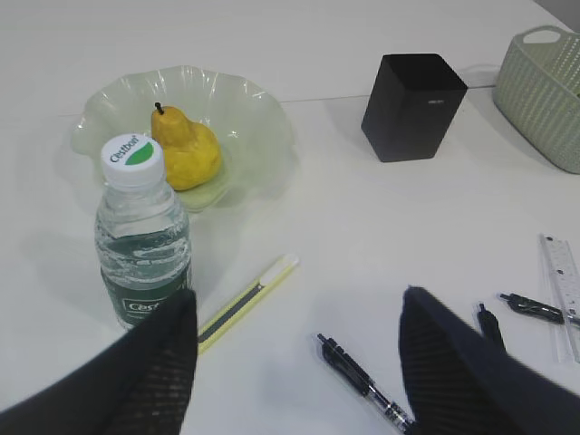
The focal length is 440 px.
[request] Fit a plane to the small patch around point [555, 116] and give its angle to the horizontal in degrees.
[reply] 83
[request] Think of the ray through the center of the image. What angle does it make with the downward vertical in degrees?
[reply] 41
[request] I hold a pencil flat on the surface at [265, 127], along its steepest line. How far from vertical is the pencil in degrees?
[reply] 33
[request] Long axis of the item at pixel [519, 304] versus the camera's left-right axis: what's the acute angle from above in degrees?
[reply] 12
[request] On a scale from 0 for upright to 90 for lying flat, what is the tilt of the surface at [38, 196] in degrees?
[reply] 90
